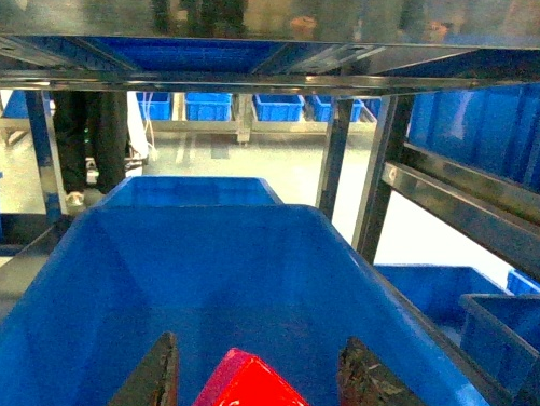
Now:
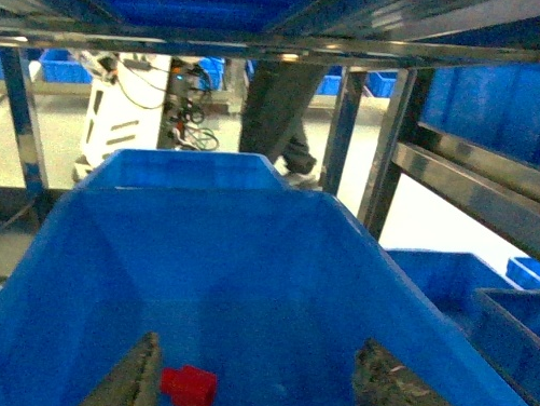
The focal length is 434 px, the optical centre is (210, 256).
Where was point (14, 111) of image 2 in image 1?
[36, 146]
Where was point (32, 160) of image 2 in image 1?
[52, 189]
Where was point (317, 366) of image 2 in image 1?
[306, 360]
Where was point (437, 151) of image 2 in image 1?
[423, 170]
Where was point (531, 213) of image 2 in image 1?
[499, 219]
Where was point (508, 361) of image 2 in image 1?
[494, 361]
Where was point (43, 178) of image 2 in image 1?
[62, 205]
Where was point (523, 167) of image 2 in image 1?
[494, 180]
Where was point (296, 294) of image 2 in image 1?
[290, 299]
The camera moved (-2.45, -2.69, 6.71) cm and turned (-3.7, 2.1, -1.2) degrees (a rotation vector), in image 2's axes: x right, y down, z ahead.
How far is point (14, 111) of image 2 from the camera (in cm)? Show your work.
Match in image 1: (36, 146)
Lens distortion: small
Without the rotation = (36, 146) rotated by (3.7, -2.1, 1.2) degrees = (16, 110)
Shift in x = 16 - 14 = 2 px, too small to triangulate
Depth by eye ~ 85.6 cm
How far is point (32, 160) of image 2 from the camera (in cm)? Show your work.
Match in image 1: (52, 189)
Lens distortion: small
Without the rotation = (52, 189) rotated by (3.7, -2.1, 1.2) degrees = (33, 155)
Shift in y = 155 - 160 = -5 px, too small to triangulate
Depth by eye ~ 92.5 cm
